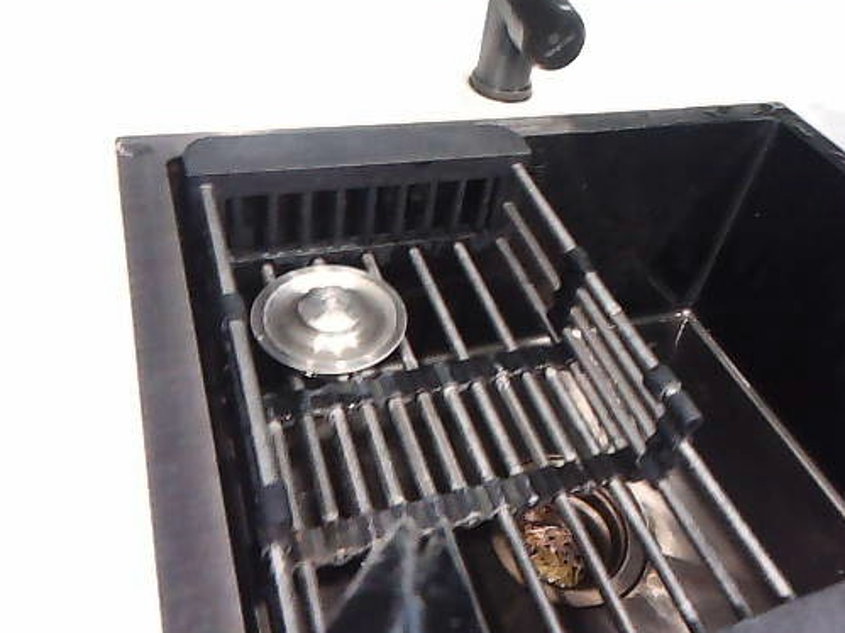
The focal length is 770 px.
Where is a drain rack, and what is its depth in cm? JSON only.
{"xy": [476, 430], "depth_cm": 42.1}
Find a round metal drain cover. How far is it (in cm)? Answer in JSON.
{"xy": [325, 320], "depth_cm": 42.9}
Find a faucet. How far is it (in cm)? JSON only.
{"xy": [534, 26], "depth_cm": 46.9}
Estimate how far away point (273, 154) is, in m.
0.447
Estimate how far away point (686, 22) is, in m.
0.689
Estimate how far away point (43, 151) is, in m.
0.420
